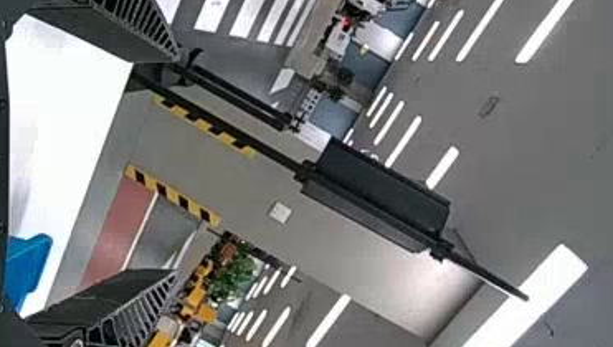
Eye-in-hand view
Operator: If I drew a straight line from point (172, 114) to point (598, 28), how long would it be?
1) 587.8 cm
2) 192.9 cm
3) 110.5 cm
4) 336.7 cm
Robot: 4)
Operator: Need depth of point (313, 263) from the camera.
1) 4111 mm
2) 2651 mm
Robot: 2)
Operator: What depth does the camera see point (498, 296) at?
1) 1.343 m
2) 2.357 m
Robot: 2)
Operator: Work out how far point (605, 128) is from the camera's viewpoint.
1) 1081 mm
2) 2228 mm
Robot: 2)
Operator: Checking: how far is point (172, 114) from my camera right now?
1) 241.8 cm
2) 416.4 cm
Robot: 1)
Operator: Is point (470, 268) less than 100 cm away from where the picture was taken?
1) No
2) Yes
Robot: 1)
